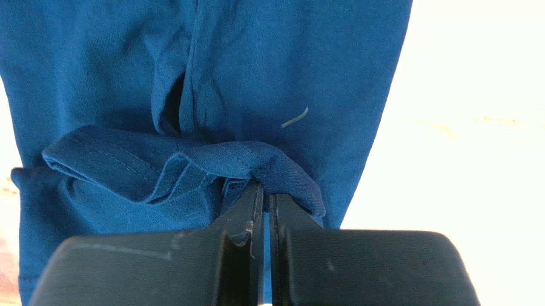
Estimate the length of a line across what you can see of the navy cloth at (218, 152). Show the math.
Physical size ≈ 21.4 cm
Endpoints: (19, 152), (368, 152)
Size in pixels = 368 - 19 = 349 px
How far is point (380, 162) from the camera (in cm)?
17.3
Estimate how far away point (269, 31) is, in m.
0.138
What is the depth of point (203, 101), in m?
0.151
